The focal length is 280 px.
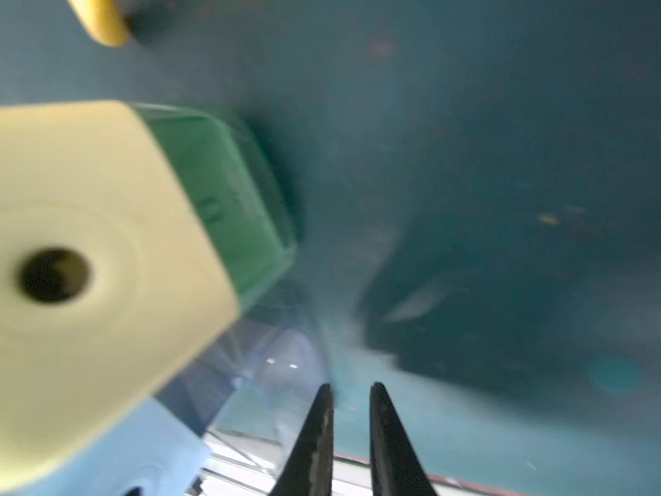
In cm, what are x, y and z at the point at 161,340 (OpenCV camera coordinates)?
(-3.5, 1.8, 5.9)

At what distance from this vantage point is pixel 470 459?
4.15 inches

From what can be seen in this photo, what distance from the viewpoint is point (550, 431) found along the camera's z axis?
0.277 ft

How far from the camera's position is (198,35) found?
0.286ft

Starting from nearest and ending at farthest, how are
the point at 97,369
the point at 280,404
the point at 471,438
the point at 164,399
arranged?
the point at 97,369, the point at 471,438, the point at 164,399, the point at 280,404

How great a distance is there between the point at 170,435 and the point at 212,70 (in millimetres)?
133

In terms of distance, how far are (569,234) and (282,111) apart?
0.081 meters

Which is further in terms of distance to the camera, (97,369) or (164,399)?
(164,399)

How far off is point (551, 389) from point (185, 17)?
15.2 centimetres

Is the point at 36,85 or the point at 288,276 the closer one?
the point at 288,276

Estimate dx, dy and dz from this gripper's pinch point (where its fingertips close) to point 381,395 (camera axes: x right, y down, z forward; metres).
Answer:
(0.011, -0.007, -0.010)

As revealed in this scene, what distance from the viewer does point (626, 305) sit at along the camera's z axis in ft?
0.203

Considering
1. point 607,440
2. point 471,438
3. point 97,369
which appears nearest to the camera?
point 97,369

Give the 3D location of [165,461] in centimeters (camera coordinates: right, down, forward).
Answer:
(-6.7, 8.1, 11.8)

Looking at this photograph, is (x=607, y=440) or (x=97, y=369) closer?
(x=97, y=369)

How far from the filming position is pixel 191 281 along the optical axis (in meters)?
0.065

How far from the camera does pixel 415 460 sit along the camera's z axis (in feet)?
0.210

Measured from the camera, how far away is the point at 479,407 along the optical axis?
9.3 centimetres

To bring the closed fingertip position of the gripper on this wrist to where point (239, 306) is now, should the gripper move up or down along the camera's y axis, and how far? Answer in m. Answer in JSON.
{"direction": "up", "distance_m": 0.035}

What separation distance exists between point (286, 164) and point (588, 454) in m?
0.125

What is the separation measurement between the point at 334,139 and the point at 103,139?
5.3 centimetres

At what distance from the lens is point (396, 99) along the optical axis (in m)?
0.068

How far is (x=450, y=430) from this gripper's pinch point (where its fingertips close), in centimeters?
4.4

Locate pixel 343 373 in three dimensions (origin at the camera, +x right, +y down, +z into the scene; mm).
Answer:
(6, 50, 120)

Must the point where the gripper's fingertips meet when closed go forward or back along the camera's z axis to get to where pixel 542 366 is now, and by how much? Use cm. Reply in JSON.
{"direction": "back", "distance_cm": 1.9}

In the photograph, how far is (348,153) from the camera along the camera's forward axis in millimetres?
79

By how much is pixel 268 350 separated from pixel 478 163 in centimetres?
11.9
